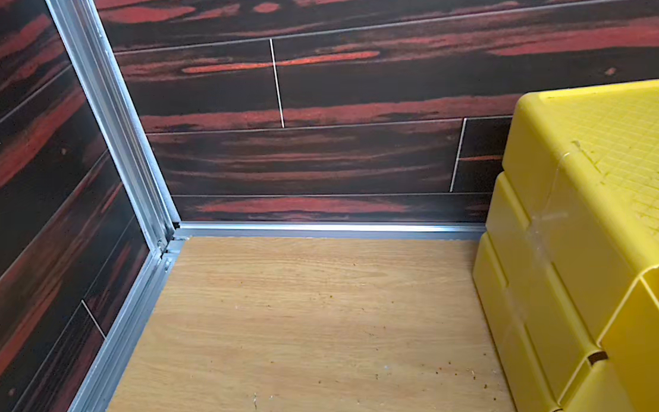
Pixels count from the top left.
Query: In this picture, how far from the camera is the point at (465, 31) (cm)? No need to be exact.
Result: 45 centimetres
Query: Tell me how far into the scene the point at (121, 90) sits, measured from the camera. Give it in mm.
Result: 504 millimetres
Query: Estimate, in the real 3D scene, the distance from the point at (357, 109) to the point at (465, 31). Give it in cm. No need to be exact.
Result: 13 centimetres
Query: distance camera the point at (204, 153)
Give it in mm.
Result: 561 millimetres
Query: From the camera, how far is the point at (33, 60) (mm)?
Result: 396 millimetres
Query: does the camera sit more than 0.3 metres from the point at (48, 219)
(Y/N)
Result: Y
